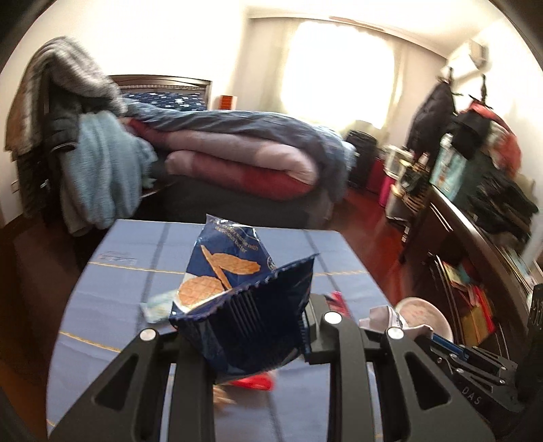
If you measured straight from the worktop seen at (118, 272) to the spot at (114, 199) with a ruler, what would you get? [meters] 0.329m
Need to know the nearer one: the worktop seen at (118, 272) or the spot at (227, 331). the spot at (227, 331)
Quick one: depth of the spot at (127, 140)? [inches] 20.6in
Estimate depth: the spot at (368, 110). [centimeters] 240.4cm
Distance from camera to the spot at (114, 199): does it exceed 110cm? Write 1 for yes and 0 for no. 0
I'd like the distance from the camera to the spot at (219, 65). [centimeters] 235.1cm
